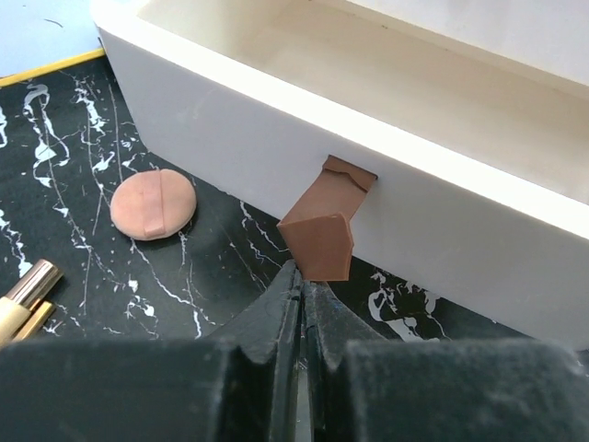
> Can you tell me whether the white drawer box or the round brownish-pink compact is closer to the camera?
Comparing the white drawer box and the round brownish-pink compact, the smaller distance from the camera belongs to the white drawer box.
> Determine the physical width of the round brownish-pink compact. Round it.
The round brownish-pink compact measures 6 centimetres across.
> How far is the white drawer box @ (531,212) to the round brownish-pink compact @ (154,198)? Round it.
Taking depth into account, the white drawer box @ (531,212) and the round brownish-pink compact @ (154,198) are 24 centimetres apart.
